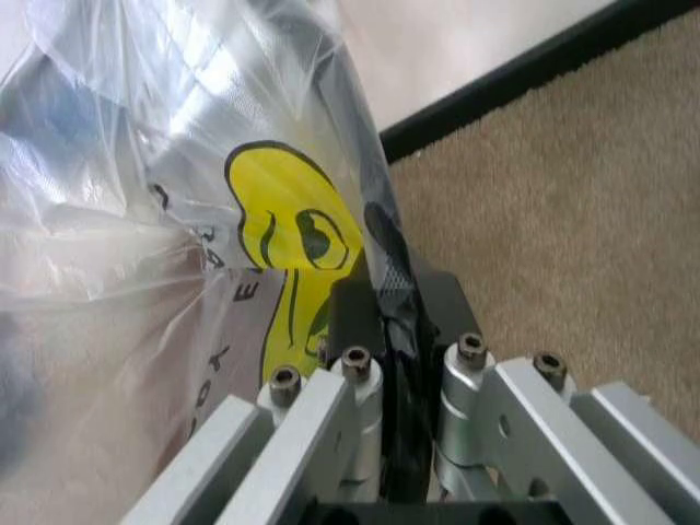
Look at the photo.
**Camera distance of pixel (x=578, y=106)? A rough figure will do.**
About 42 centimeters.

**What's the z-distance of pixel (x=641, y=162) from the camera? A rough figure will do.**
Roughly 38 centimeters.

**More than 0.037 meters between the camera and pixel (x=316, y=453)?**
Yes

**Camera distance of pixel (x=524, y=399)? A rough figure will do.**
Pixel (x=524, y=399) sits about 7 centimeters away.

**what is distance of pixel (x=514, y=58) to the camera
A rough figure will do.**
About 42 centimeters.

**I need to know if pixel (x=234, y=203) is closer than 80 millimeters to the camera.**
No

